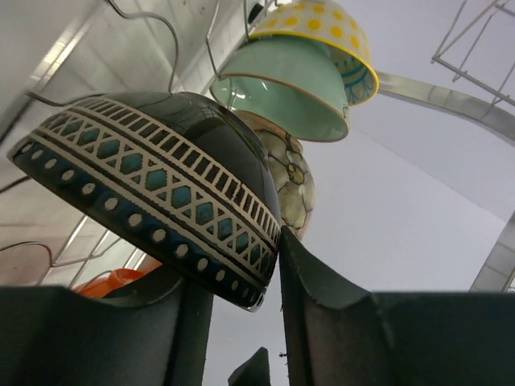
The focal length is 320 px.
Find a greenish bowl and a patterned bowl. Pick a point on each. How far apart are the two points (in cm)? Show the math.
Greenish bowl: at (283, 80), depth ≈ 20.5 cm
Patterned bowl: at (165, 168), depth ≈ 8.5 cm
Gap in the image plane ≈ 7.9 cm
Depth gap = 20.5 − 8.5 = 12.0 cm
Straight-line distance = √(gap in the image plane² + depth gap²) = √(7.9² + 12.0²) = 14.4 cm
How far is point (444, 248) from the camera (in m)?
0.830
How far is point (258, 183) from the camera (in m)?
0.112
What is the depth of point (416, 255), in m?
0.825
